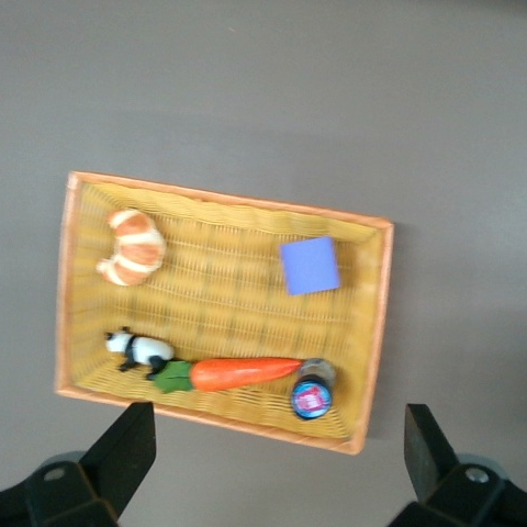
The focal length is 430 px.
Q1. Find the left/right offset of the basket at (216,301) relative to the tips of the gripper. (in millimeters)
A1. left: 111 mm

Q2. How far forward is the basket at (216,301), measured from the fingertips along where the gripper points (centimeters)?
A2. 40.9 cm

